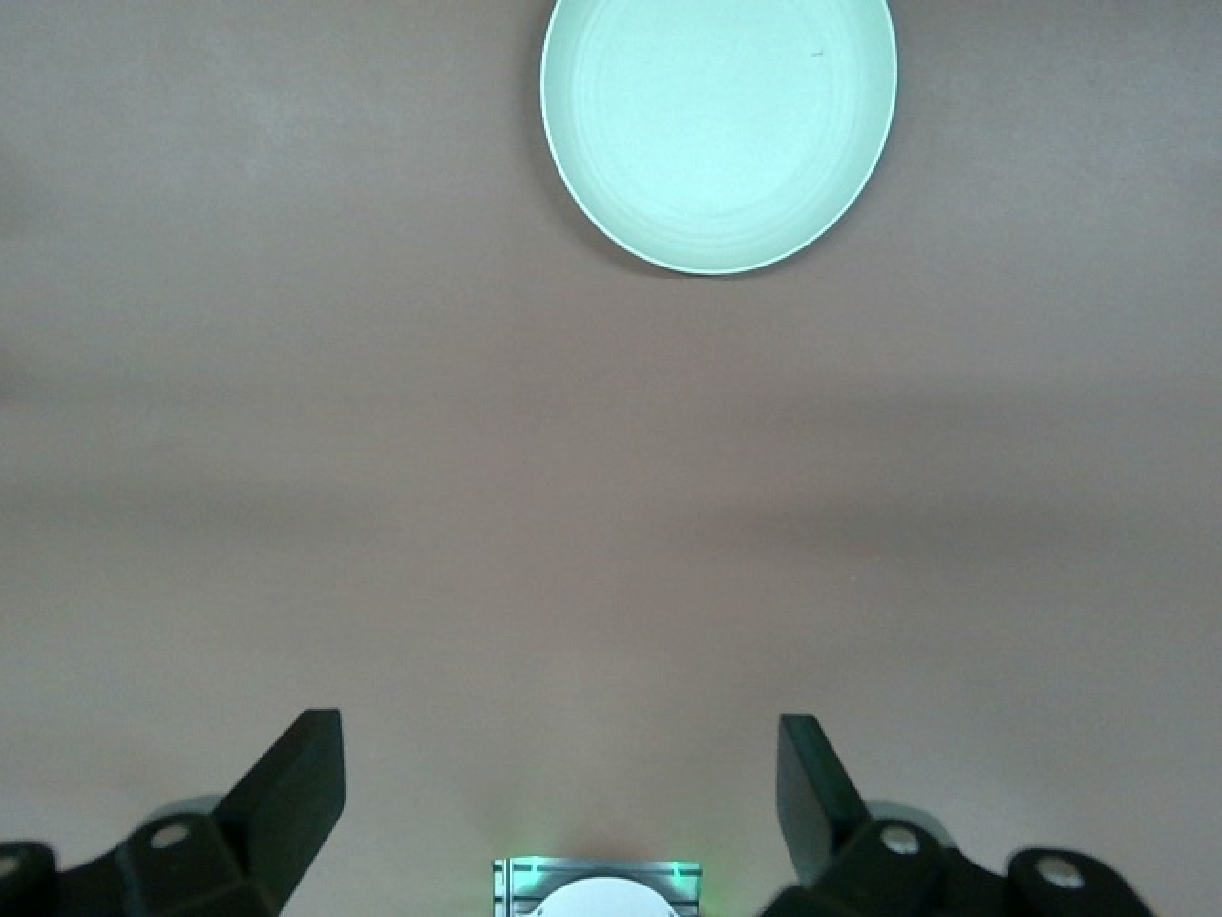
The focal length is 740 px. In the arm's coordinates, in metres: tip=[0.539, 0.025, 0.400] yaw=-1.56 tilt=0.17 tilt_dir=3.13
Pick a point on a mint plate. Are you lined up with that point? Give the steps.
Mint plate: at (718, 125)
Going straight down, the gripper lands at: (597, 388)
Gap right in the picture ≈ 0.085 m
Gap up in the picture ≈ 0.181 m
Picture right, in the arm's axes = (cos(yaw), sin(yaw)) = (cos(-1.56), sin(-1.56)) = (0.011, -1.000)
Picture up, in the arm's axes = (-sin(yaw), cos(yaw)) = (1.000, 0.011)
Move = gap right × picture right + gap up × picture up = 0.085 × (0.011, -1.000) + 0.181 × (1.000, 0.011) = (0.182, -0.083) m
Target = tip + move = (0.539, 0.025) + (0.182, -0.083) = (0.721, -0.058) m
Distance to move = √(0.182² + (-0.083)²) = 0.200 m
Lined up (within 0.02 m)? 0.200 ≥ 0.02, so no
